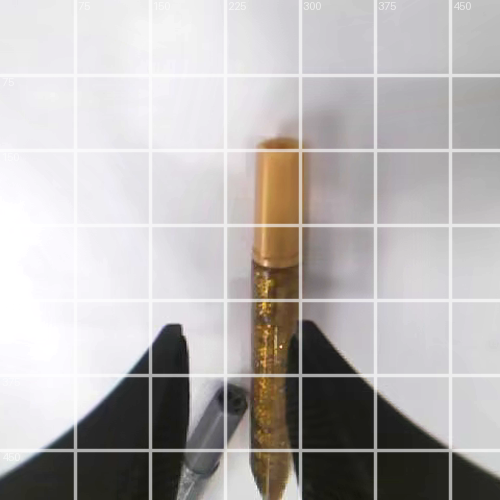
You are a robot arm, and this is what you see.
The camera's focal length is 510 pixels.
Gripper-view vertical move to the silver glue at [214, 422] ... Down
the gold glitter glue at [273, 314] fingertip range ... 2.4cm
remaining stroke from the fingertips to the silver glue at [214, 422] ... 2.6cm
